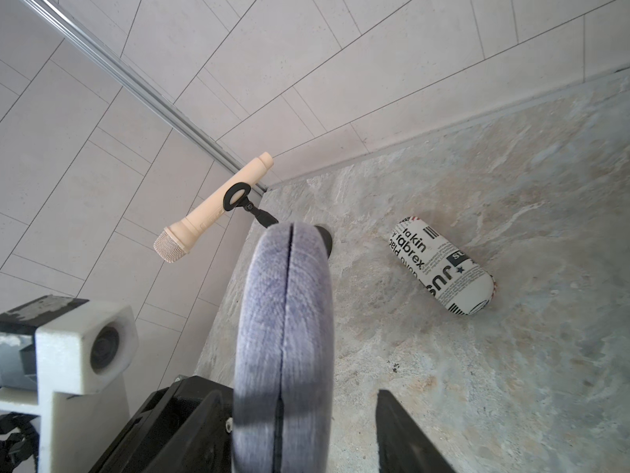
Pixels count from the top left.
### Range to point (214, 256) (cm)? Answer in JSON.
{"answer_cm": 79.8}

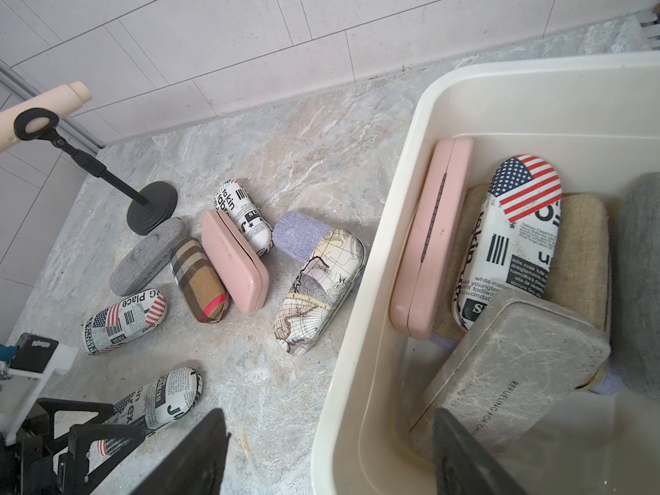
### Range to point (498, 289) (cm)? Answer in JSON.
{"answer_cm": 22.4}

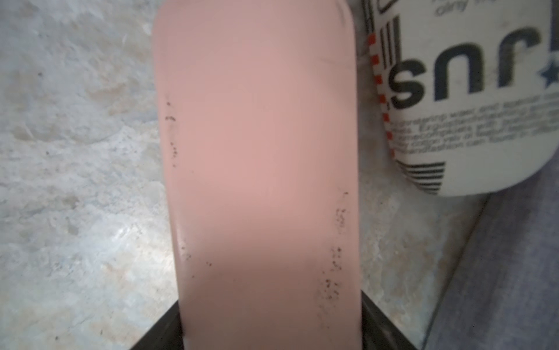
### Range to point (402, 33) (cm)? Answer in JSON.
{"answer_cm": 6.9}

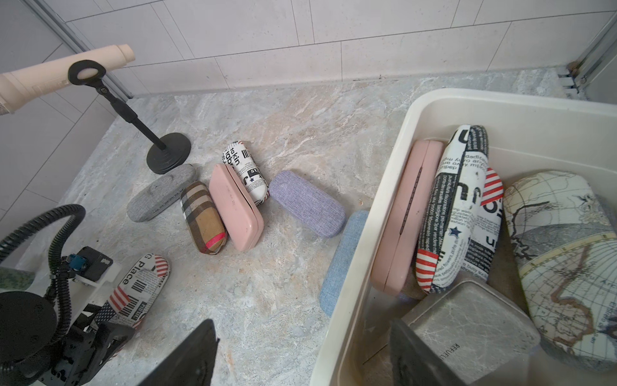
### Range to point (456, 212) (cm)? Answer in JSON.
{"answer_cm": 18.8}

